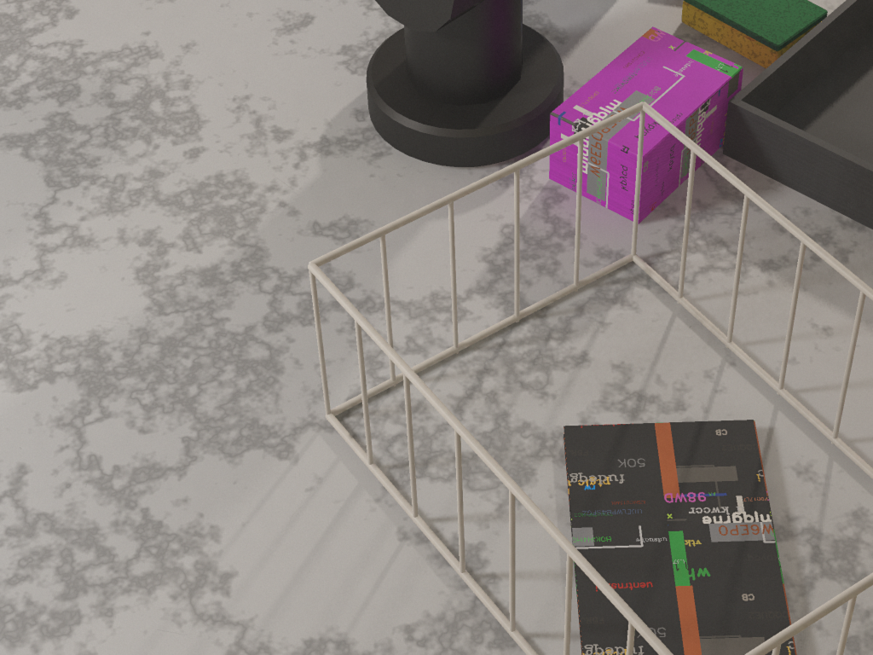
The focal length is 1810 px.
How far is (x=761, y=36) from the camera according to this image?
1.338 m

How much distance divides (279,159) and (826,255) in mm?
442

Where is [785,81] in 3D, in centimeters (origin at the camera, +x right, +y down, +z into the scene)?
(25.0, -17.6, 129.9)

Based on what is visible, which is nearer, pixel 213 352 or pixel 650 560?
pixel 650 560

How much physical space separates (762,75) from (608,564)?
1.355ft

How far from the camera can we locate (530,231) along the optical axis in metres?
1.241

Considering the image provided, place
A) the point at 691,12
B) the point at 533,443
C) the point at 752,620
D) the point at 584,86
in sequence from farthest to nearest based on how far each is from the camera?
1. the point at 691,12
2. the point at 584,86
3. the point at 533,443
4. the point at 752,620

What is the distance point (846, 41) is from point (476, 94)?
29.3 centimetres

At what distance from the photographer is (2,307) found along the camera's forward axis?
3.962 feet

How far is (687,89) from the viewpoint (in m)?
1.245

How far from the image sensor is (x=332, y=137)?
1.316 m

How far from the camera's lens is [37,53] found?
1.396m

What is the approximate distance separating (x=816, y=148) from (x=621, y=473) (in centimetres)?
29.1

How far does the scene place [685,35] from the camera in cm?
138.5

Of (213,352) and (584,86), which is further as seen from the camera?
(584,86)

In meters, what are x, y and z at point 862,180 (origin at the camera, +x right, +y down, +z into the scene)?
(0.285, -0.098, 1.212)

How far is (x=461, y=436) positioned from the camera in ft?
3.093

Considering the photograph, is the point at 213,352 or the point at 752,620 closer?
the point at 752,620

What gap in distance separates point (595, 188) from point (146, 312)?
31.8 centimetres

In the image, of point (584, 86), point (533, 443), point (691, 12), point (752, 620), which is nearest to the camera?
point (752, 620)

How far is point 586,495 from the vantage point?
1.071m

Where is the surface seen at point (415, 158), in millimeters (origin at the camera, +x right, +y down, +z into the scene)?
(-15, -121, 1291)

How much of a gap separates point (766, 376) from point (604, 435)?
0.377 ft
